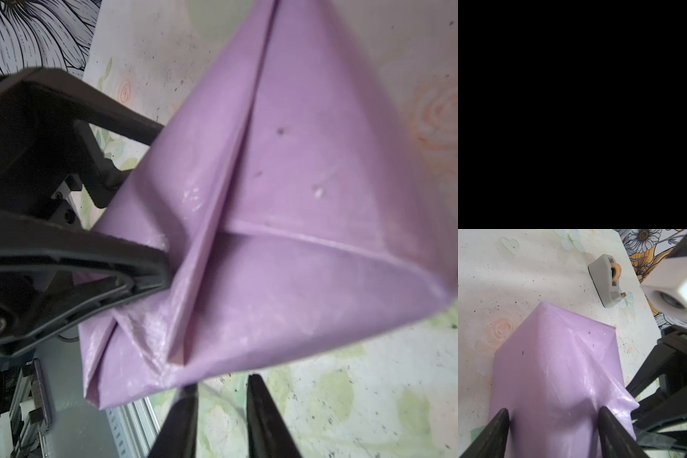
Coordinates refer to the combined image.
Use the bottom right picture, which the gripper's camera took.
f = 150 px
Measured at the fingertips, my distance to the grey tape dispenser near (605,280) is 34.4 centimetres.
